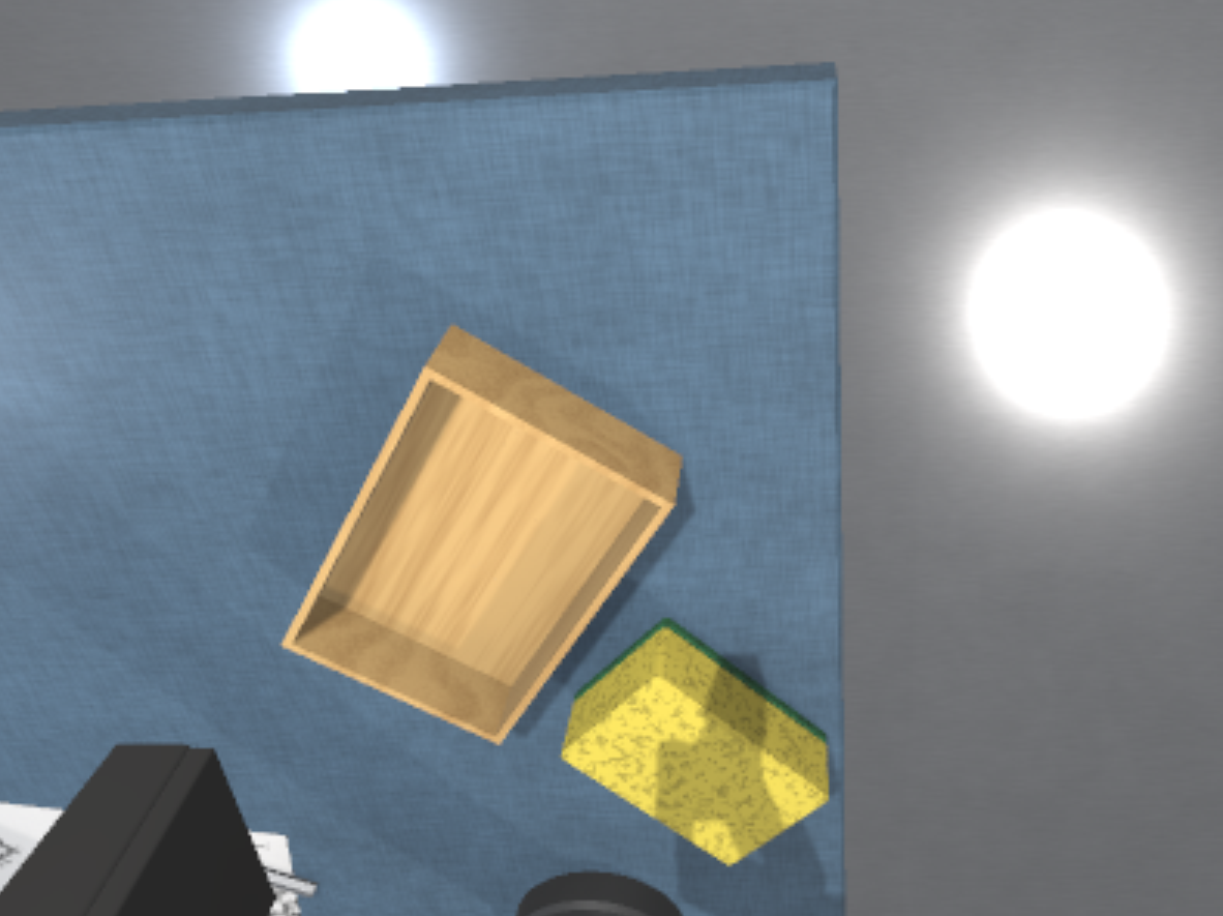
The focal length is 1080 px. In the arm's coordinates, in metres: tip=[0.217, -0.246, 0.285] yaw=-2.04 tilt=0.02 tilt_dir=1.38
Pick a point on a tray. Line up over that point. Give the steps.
Tray: at (482, 538)
Where the gripper would land: (783, 119)
Error right in the picture ~ -0.115 m
Error up in the picture ~ -0.154 m
Picture right, in the arm's axes = (cos(yaw), sin(yaw)) = (cos(-2.04), sin(-2.04)) = (-0.452, -0.892)
Picture up, in the arm's axes = (-sin(yaw), cos(yaw)) = (0.892, -0.452)
Move = error right * picture right + error up * picture up = -0.115 * (-0.452, -0.892) + (-0.154) * (0.892, -0.452) = (-0.085, 0.172) m
Goal = tip + move = (0.217, -0.246) + (-0.085, 0.172) = (0.132, -0.074) m
Distance to move = sqrt((-0.085)**2 + 0.172**2) = 0.192 m
Lined up already (within 0.02 m)? 0.192 >= 0.02, so no
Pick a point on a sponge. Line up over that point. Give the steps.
Sponge: at (696, 743)
Where the gripper would land: (783, 119)
Error right in the picture ~ -0.032 m
Error up in the picture ~ -0.227 m
Picture right, in the arm's axes = (cos(yaw), sin(yaw)) = (cos(-2.04), sin(-2.04)) = (-0.452, -0.892)
Picture up, in the arm's axes = (-sin(yaw), cos(yaw)) = (0.892, -0.452)
Move = error right * picture right + error up * picture up = -0.032 * (-0.452, -0.892) + (-0.227) * (0.892, -0.452) = (-0.188, 0.131) m
Goal = tip + move = (0.217, -0.246) + (-0.188, 0.131) = (0.029, -0.115) m
Distance to move = sqrt((-0.188)**2 + 0.131**2) = 0.229 m
Lined up already (within 0.02 m)? 0.229 >= 0.02, so no
